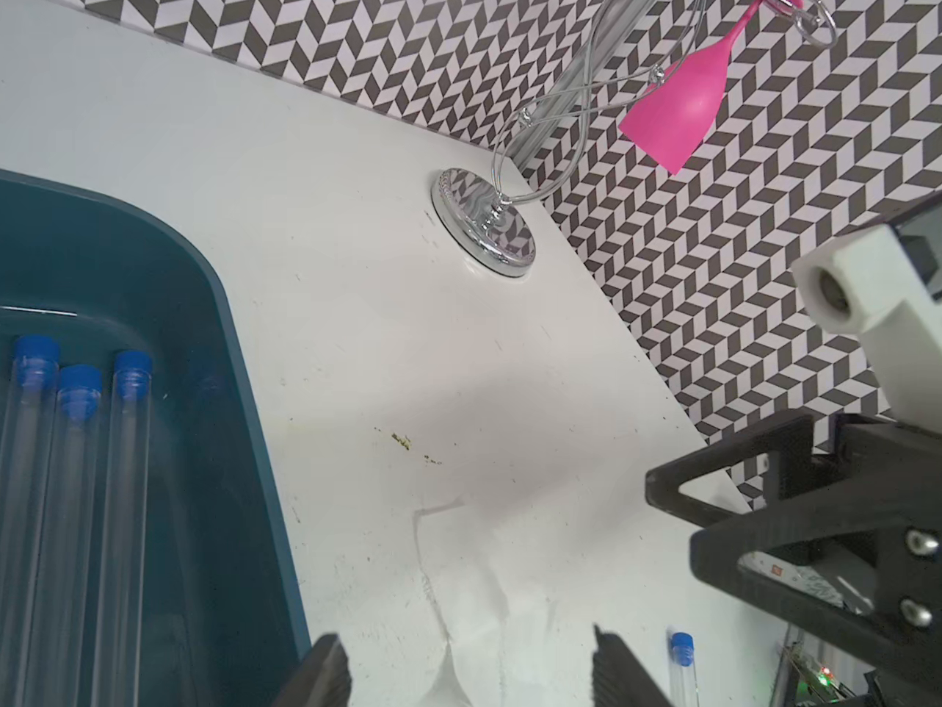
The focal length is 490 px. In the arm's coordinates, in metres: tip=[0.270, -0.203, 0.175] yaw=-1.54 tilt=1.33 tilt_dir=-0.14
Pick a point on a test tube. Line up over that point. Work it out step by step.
Test tube: pixel (128, 455)
Going straight down, the gripper lands: below the picture
Offset right in the picture ≈ -0.072 m
Offset up in the picture ≈ 0.106 m
Picture right, in the arm's axes = (cos(yaw), sin(yaw)) = (cos(-1.54), sin(-1.54)) = (0.031, -1.000)
Picture up, in the arm's axes = (-sin(yaw), cos(yaw)) = (1.000, 0.031)
Move = offset right × picture right + offset up × picture up = -0.072 × (0.031, -1.000) + 0.106 × (1.000, 0.031) = (0.104, 0.075) m
Target = tip + move = (0.270, -0.203) + (0.104, 0.075) = (0.374, -0.128) m
Distance to move = √(0.104² + 0.075²) = 0.128 m
Lined up before moving (within 0.02 m)? 0.128 ≥ 0.02, so no
